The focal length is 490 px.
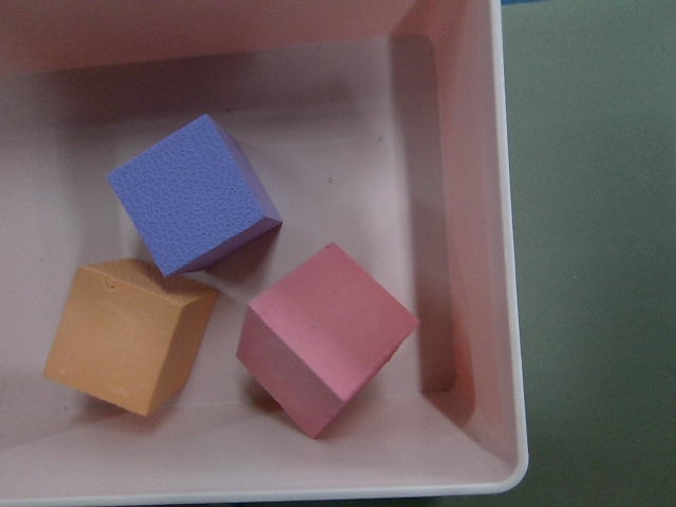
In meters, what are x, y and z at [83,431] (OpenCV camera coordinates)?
(-0.152, 0.107, 0.291)

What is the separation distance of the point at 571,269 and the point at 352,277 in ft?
0.470

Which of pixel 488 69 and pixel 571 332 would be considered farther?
pixel 571 332

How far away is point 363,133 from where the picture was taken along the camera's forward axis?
0.994ft

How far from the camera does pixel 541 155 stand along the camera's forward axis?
0.299m

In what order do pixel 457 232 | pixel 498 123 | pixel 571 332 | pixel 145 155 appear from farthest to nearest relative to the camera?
pixel 571 332 → pixel 457 232 → pixel 145 155 → pixel 498 123

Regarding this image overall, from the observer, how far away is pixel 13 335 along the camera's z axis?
31.9 cm

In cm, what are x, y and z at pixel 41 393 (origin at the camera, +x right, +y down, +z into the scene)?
(-19.5, 9.3, 32.0)

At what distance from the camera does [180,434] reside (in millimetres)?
276

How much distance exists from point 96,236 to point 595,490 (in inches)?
13.87

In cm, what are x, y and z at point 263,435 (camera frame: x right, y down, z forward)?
(-4.1, 10.0, 26.6)

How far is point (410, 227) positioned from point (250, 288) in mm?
107

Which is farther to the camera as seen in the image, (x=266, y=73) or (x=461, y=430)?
(x=266, y=73)

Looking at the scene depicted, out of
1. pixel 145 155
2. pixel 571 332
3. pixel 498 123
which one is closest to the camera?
pixel 498 123

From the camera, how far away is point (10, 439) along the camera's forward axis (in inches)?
11.38

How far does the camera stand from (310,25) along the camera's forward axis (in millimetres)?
282

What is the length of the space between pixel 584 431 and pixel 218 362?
9.15 inches

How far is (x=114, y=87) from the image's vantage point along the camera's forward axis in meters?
0.311

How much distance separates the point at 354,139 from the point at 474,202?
3.80 inches

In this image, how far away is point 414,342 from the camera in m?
0.305

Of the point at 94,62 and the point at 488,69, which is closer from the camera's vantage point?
the point at 488,69

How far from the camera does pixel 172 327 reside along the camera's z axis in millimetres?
253

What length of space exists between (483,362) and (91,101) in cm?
28.4
